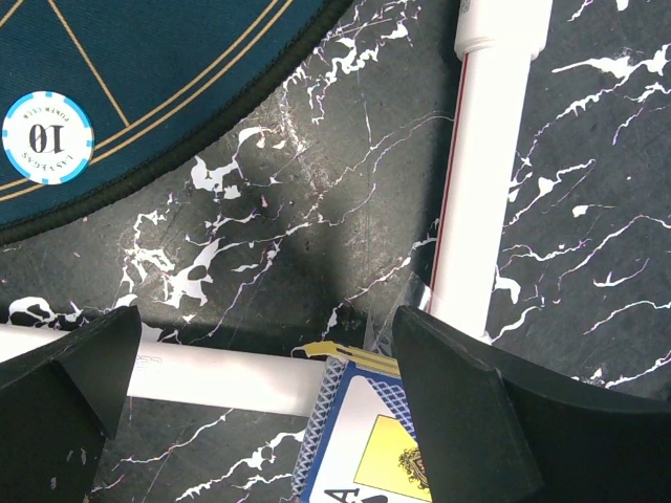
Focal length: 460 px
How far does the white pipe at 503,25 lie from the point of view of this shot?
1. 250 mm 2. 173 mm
2. 173 mm
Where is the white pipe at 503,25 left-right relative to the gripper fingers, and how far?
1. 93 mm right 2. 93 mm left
1. 93 mm right
